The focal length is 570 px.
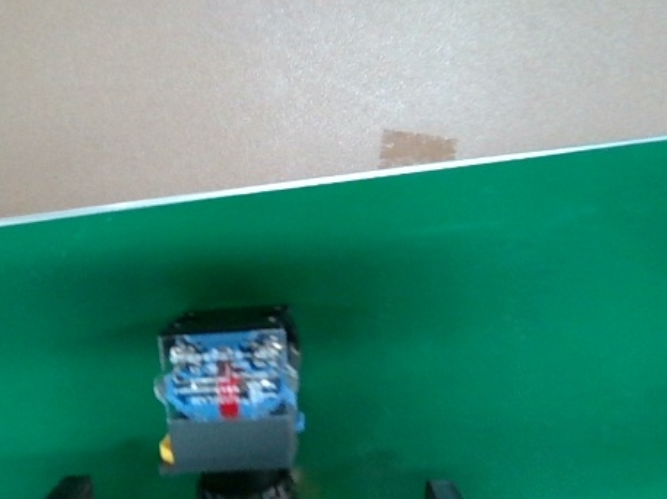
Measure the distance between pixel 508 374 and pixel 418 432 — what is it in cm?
3.2

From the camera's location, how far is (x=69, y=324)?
0.535ft

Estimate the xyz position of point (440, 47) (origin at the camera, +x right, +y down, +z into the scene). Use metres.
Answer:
(0.041, -0.077, 0.225)

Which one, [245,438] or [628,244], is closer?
[245,438]

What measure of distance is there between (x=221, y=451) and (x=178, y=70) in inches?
6.02

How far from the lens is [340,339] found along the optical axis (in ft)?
0.542

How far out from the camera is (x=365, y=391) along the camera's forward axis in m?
0.167

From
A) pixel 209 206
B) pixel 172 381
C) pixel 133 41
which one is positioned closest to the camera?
pixel 172 381

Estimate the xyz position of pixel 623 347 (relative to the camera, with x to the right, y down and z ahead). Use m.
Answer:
(0.084, 0.029, 0.167)

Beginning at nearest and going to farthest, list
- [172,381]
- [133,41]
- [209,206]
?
[172,381] → [209,206] → [133,41]

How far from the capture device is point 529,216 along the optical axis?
0.162m

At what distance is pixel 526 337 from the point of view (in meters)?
0.166

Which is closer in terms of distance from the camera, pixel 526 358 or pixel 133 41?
pixel 526 358

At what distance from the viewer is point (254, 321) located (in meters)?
0.150

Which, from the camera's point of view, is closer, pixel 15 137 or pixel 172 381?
pixel 172 381

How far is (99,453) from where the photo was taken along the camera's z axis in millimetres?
168

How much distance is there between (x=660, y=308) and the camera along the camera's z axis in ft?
0.543

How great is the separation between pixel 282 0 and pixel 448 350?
0.148 m

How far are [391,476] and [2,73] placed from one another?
0.214 m

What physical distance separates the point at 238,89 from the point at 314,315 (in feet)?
0.356

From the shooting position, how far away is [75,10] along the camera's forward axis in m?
0.222

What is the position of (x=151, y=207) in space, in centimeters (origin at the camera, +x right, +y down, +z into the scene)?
(-5.2, -1.2, 16.0)

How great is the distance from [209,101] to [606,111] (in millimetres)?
156
